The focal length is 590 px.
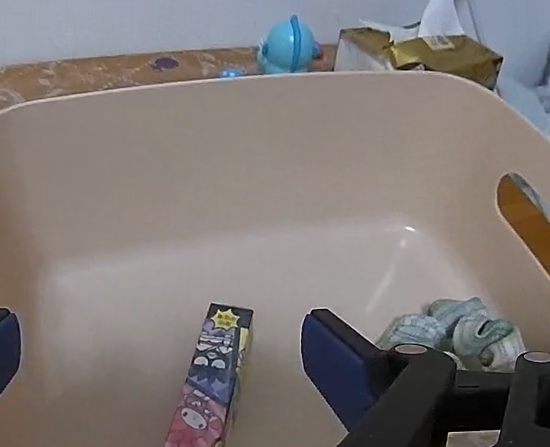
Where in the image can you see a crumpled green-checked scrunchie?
(453,333)

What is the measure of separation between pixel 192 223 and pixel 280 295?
0.224 ft

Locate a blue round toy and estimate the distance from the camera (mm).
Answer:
[291, 49], 497 mm

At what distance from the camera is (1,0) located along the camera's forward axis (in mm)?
471

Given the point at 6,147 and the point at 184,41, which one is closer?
the point at 6,147

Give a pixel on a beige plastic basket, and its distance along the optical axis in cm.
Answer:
(227, 104), 30.8 cm

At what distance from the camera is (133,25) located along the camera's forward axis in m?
0.54

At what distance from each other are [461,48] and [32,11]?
40.2 centimetres

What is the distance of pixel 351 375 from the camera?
0.12m

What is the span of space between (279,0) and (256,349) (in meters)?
0.39

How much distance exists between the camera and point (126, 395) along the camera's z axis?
28.7 centimetres

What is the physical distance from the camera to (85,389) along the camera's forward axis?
0.28m

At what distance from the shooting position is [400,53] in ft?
1.57

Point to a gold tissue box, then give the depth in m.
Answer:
(417, 53), 0.482 m

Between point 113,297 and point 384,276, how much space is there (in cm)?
17.0

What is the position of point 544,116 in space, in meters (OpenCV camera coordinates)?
(0.326, -0.119, 0.645)

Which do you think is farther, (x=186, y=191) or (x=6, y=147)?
(x=186, y=191)

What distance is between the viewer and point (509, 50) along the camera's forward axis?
0.74 meters

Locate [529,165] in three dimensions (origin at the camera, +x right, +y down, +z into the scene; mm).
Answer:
(150, -31, 319)

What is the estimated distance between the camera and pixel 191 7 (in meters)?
0.55

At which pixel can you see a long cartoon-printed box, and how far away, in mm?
(208, 392), 268 mm
